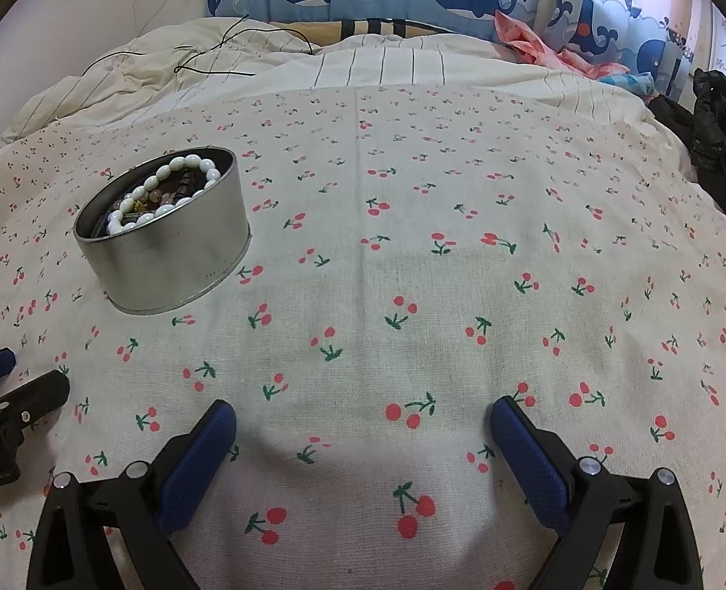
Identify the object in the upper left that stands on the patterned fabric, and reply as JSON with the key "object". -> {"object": "round silver metal tin with beads inside"}
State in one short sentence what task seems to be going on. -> The open gripper is over the cherry-print cloth, perhaps about to grasp or straighten it, but the exact task isn't clear.
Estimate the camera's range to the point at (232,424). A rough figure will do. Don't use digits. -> Four inches.
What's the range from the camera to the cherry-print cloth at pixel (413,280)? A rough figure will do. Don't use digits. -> Five inches.
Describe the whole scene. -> A white cloth printed with small red cherries is spread over a surface, with a round silver tin holding white and darker beads standing on it at the left. Behind it are a rumpled cream striped cloth with a thin black cord on it, some pink fabric, and a blue patterned curtain or cloth. Black gripper fingers with blue pads reach in from the bottom, and part of another black gripper shows at the left edge.
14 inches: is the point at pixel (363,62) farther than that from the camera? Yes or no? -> Yes.
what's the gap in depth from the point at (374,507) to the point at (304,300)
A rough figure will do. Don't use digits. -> Two inches.
